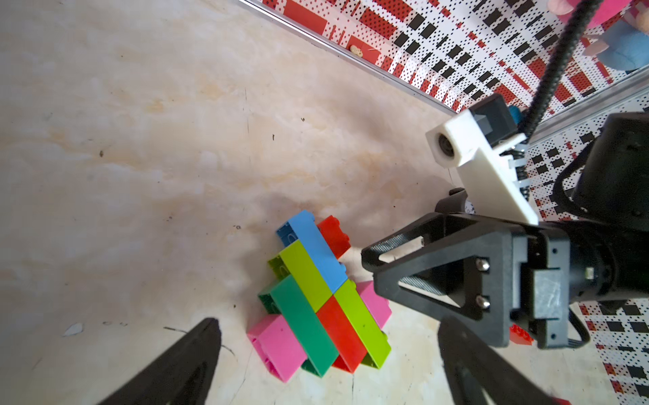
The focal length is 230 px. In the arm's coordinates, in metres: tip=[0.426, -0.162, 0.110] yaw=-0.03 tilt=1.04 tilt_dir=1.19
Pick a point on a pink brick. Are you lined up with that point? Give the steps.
Pink brick: pixel (271, 336)
Spot straight below the gripper: (275, 328)
Offset right in the image: about -0.002 m
Offset up in the image: about -0.004 m
Image right, in the arm's axes = (cos(yaw), sin(yaw)) = (cos(-0.03), sin(-0.03)) = (1.000, -0.030)
Image up, in the arm's axes = (-sin(yaw), cos(yaw)) = (0.030, 1.000)
Move = offset right * image right + offset up * image up = -0.002 * (1.000, -0.030) + (-0.004) * (0.030, 1.000) = (-0.002, -0.004) m
Goal = tip + move = (0.426, -0.162) + (-0.002, -0.004) = (0.424, -0.166) m
Distance to move = sqrt((-0.002)^2 + (-0.004)^2) = 0.004 m
Lined up (within 0.02 m)? 0.004 < 0.02, so yes
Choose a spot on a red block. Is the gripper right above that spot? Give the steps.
Red block: pixel (332, 317)
Spot straight below the gripper: (275, 328)
Offset right in the image: about 0.043 m
Offset up in the image: about 0.006 m
Image right, in the arm's axes = (cos(yaw), sin(yaw)) = (cos(-0.03), sin(-0.03)) = (1.000, -0.030)
Image up, in the arm's axes = (-sin(yaw), cos(yaw)) = (0.030, 1.000)
Move = offset right * image right + offset up * image up = 0.043 * (1.000, -0.030) + 0.006 * (0.030, 1.000) = (0.043, 0.005) m
Goal = tip + move = (0.426, -0.162) + (0.043, 0.005) = (0.469, -0.157) m
Distance to move = sqrt(0.043^2 + 0.005^2) = 0.043 m
Lined up (within 0.02 m)? 0.043 >= 0.02, so no
